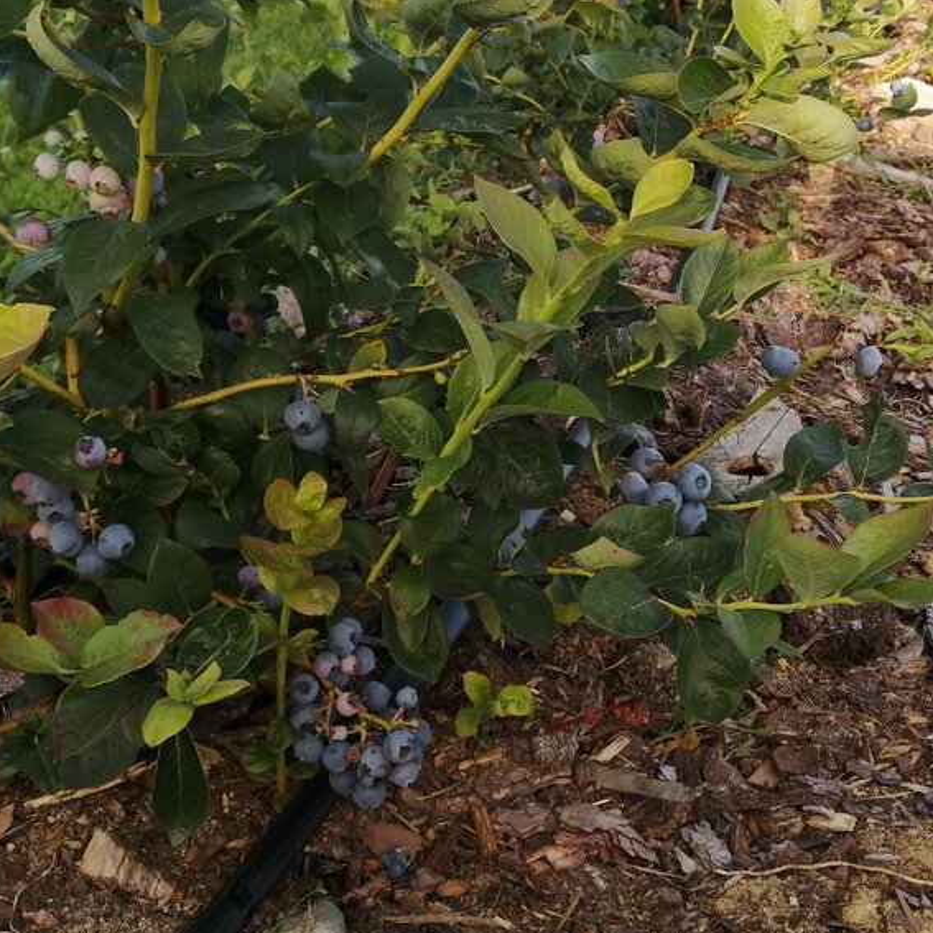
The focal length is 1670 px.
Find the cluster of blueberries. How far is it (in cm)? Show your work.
Location: (356, 721)
Edges: (329, 626), (389, 797)
Size in the image = sqrt((389 - 329)**2 + (797 - 626)**2) = 181 px
True size ~ 7.7 cm
Distance = focal length * true size / size in the image = 1670 * 7.7 / 181 = 71.0 cm
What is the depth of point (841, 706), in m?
0.89
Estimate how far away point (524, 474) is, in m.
0.64
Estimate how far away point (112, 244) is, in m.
0.58
